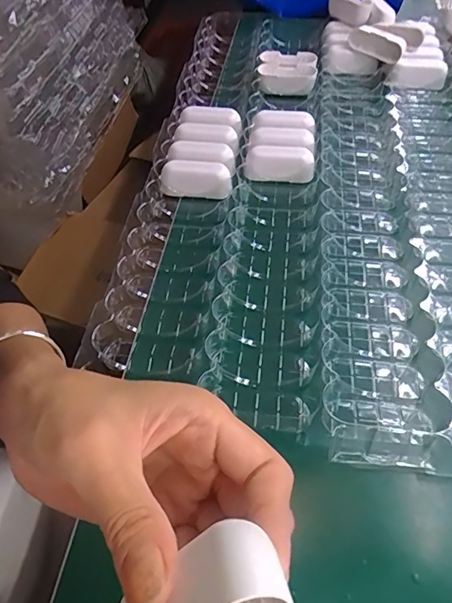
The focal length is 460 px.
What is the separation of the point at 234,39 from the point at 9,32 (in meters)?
0.355

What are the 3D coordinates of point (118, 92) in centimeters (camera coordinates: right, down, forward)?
(-25.0, -48.5, 107.0)

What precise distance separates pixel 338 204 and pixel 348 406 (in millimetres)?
195

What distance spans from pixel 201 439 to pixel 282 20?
624mm

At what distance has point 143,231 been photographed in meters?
0.380

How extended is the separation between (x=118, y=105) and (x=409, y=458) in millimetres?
1045

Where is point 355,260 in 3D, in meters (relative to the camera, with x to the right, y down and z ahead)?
(0.104, -0.033, 0.372)

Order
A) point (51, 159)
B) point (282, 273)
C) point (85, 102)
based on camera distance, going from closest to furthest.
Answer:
1. point (282, 273)
2. point (51, 159)
3. point (85, 102)

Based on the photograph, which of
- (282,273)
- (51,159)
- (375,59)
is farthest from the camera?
(51,159)

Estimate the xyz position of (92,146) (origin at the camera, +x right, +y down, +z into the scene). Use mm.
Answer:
(-286, -333, 991)

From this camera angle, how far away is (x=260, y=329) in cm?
33.5

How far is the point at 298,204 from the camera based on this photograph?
0.421 metres

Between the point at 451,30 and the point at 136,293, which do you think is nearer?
the point at 136,293

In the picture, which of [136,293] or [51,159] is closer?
[136,293]

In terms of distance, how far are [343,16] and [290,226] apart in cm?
34.8

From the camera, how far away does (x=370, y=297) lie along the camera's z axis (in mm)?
351

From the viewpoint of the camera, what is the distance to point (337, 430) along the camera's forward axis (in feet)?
0.928

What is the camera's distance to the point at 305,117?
46.2 centimetres

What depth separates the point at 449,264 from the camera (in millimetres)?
371

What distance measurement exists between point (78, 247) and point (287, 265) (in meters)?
0.577

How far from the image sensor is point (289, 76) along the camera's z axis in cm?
51.6

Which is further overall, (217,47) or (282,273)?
(217,47)

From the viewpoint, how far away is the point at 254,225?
0.398 meters
